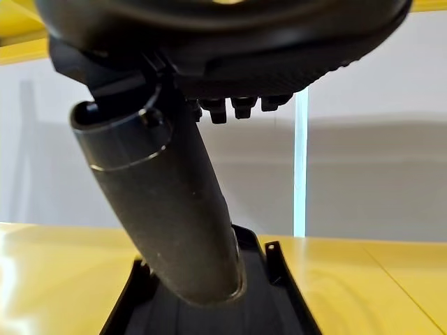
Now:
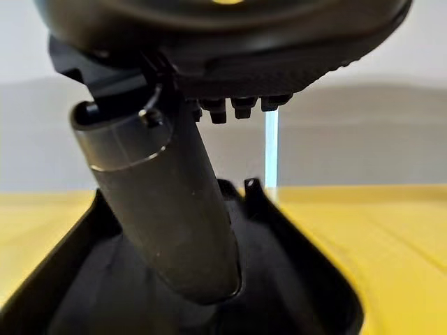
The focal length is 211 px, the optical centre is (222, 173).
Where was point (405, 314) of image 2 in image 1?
out of view
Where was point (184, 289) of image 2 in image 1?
on the gripper
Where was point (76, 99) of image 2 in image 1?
hidden
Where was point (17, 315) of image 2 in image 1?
out of view
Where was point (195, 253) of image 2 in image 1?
on the gripper
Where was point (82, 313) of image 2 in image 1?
out of view
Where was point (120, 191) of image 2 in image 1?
on the gripper
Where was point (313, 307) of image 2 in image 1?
out of view
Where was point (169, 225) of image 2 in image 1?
on the gripper
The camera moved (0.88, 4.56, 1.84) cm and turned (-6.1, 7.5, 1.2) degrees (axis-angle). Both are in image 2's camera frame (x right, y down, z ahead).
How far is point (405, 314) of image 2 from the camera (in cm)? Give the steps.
Match in image 1: out of view, so can't triangulate
Depth by eye ≈ 14.3 cm
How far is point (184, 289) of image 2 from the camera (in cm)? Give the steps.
Match in image 1: it moves with the camera, so can't triangulate
Depth by eye ≈ 8.9 cm
